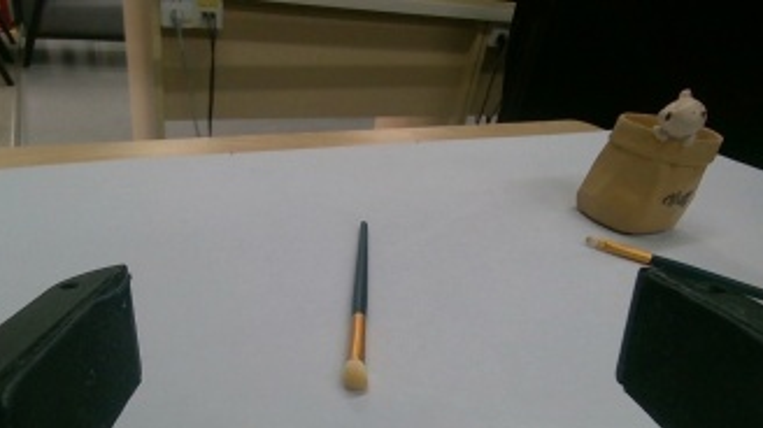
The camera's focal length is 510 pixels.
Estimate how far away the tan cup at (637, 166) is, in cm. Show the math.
Real size ≈ 7.2 cm
Edge pixels: (606, 149), (691, 196)
Size in the image = √((691 - 606)² + (196 - 149)²) = 97 px
Depth = focal length × real size / size in the image = 510 × 7.2 / 97 = 37.9 cm
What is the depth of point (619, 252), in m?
0.360
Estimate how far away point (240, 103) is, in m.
1.624
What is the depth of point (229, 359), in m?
0.230
